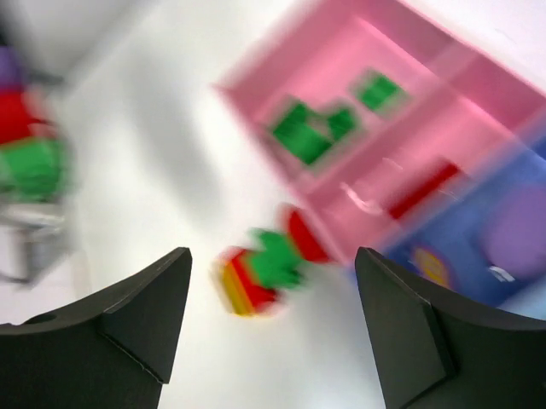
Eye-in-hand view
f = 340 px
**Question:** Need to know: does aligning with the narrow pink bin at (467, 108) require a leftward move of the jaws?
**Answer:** No

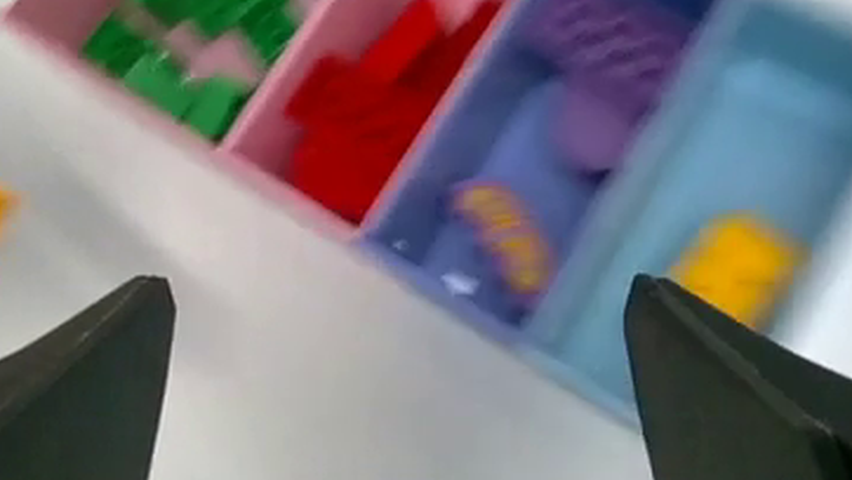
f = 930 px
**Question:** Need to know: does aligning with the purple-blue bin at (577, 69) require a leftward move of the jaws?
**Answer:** No

